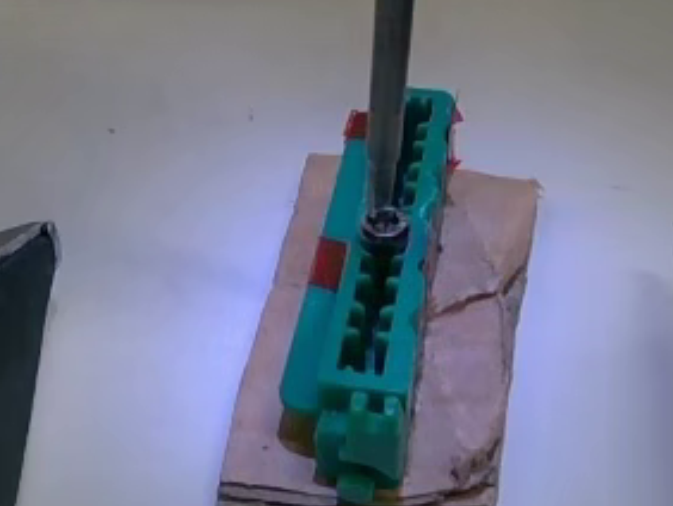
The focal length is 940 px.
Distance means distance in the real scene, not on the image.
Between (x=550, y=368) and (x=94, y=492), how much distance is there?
0.050 metres

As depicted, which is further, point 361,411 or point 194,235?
point 194,235

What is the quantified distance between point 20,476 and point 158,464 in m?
0.014

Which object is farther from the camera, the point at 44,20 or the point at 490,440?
the point at 44,20

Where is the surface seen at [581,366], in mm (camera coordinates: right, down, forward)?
(27, 12, 104)

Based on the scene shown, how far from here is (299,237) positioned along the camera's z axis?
4.45 inches

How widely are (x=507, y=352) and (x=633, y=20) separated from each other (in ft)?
0.219

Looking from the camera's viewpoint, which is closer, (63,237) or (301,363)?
(301,363)

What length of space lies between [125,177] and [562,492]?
67mm

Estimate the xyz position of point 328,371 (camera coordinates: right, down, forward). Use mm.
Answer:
(-1, 11, 87)

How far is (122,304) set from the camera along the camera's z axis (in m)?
0.110

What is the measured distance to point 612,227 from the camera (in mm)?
116

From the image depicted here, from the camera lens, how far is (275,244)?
0.379ft

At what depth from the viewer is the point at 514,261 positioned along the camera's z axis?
0.361ft

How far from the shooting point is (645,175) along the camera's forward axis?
122 mm

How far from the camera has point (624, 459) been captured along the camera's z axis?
97 mm

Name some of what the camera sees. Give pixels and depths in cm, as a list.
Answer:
- small green-and-tan block [371, 318]: 9.4 cm

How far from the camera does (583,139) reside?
0.126 meters
